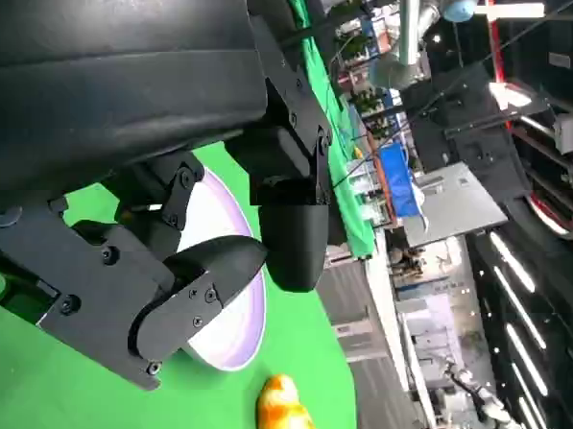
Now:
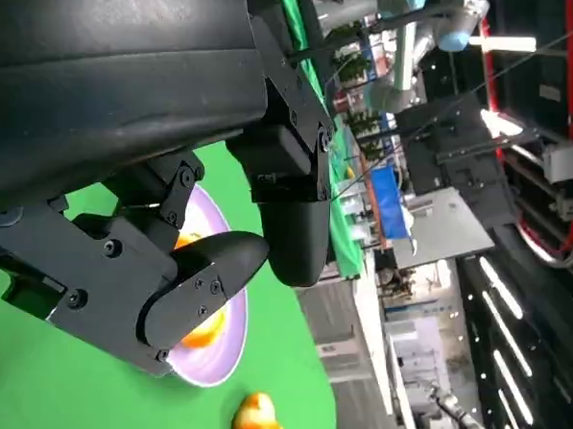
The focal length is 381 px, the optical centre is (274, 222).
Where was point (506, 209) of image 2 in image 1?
[517, 182]
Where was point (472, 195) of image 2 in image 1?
[483, 169]
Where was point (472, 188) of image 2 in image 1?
[482, 162]
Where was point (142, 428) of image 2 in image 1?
[172, 413]
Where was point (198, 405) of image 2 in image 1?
[223, 387]
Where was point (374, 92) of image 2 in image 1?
[378, 69]
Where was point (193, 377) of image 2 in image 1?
[217, 362]
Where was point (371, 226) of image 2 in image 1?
[381, 205]
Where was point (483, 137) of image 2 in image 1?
[491, 110]
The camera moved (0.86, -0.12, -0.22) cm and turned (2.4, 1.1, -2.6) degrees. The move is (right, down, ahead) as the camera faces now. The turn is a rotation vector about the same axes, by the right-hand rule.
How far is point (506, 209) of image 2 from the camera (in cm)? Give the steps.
Same point in image 1: (517, 182)
Lens distortion: small
With the camera's turn undone = (517, 182) rotated by (-2.4, -1.1, 2.6) degrees = (507, 209)
Shift in x = 507 − 506 = 1 px, too small to triangulate
Depth ≈ 214.5 cm
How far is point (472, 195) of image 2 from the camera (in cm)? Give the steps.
Same point in image 1: (483, 169)
Lens distortion: small
With the camera's turn undone = (483, 169) rotated by (-2.4, -1.1, 2.6) degrees = (474, 195)
Shift in x = 474 − 472 = 2 px, too small to triangulate
Depth ≈ 219.8 cm
